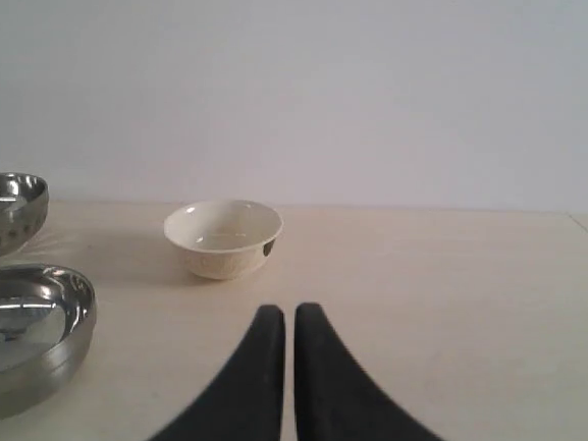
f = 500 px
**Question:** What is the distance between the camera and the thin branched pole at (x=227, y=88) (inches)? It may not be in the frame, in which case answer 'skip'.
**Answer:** skip

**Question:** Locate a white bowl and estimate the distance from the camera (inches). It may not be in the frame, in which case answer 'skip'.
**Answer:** (x=224, y=237), 23.2 inches

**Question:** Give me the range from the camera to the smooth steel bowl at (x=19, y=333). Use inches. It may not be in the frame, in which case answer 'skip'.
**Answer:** 16.5 inches.

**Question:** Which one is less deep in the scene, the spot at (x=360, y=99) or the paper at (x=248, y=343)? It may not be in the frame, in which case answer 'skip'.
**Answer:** skip

